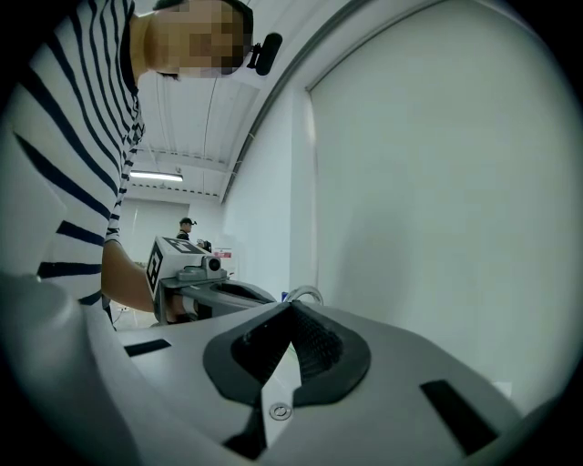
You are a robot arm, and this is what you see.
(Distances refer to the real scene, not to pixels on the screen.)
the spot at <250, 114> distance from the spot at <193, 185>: 9.6 ft
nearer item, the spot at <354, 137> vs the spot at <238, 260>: the spot at <354, 137>
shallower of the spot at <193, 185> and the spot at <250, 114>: the spot at <250, 114>
